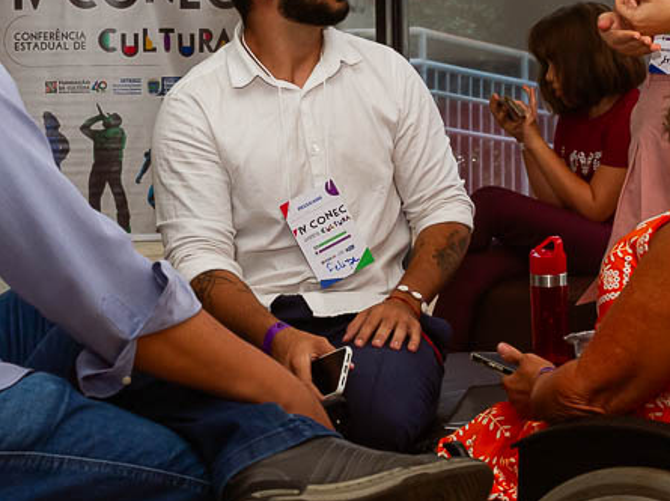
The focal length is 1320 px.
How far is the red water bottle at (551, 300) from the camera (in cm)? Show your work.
Endpoints: (549, 236), (555, 364)
Physical size: about 21.3 cm
Size in pixels = sqrt((555 - 549)^2 + (364 - 236)^2) = 128 px
Distance from the camera = focal length * physical size / size in pixels = 1320 * 21.3 / 128 = 219.7 cm
